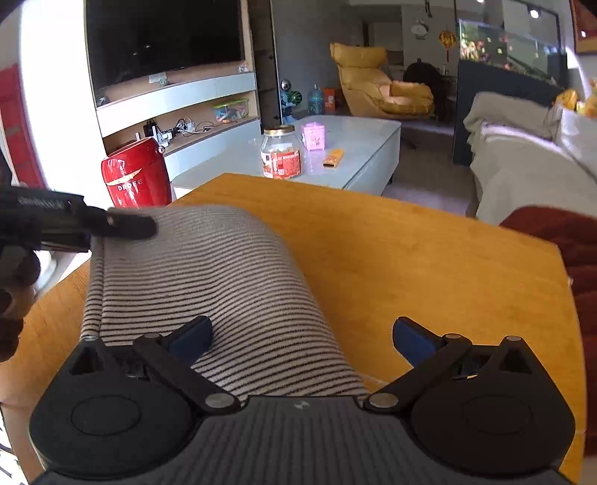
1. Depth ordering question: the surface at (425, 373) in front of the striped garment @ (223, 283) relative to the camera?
yes
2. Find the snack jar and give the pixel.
(280, 152)
